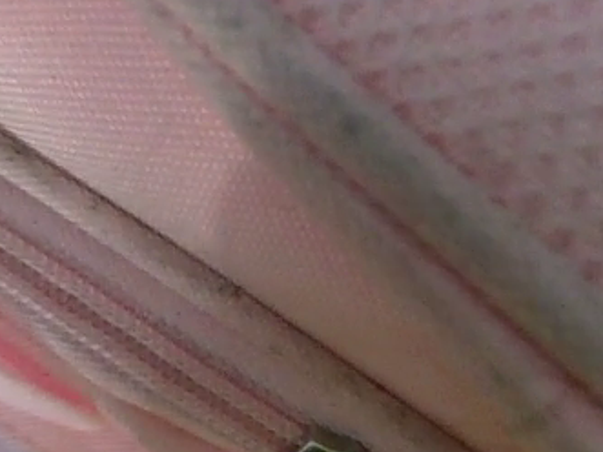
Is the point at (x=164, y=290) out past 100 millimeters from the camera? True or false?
false

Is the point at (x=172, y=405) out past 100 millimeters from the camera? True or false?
false

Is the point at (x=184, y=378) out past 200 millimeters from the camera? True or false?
false

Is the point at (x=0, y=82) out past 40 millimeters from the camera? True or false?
true

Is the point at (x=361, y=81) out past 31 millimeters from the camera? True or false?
true

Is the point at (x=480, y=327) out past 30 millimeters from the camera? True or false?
true

